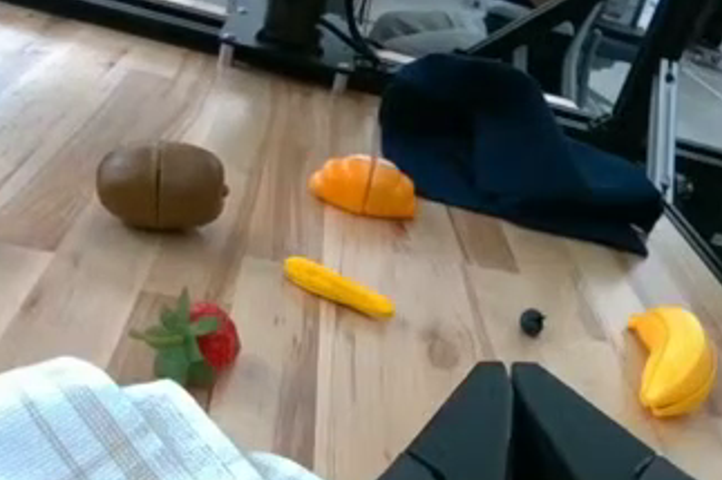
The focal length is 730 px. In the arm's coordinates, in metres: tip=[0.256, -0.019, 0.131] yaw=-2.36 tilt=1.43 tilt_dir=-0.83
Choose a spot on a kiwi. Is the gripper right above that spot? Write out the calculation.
Kiwi: at (164, 190)
Going straight down, the gripper lands: below the picture
Offset right in the picture ≈ -0.134 m
Offset up in the picture ≈ 0.263 m
Picture right, in the arm's axes = (cos(yaw), sin(yaw)) = (cos(-2.36), sin(-2.36)) = (-0.710, -0.704)
Picture up, in the arm's axes = (-sin(yaw), cos(yaw)) = (0.704, -0.710)
Move = offset right × picture right + offset up × picture up = -0.134 × (-0.710, -0.704) + 0.263 × (0.704, -0.710) = (0.280, -0.092) m
Goal = tip + move = (0.256, -0.019) + (0.280, -0.092) = (0.536, -0.111) m
Distance to move = √(0.280² + (-0.092)²) = 0.295 m
Lined up (within 0.02 m)? 0.295 ≥ 0.02, so no
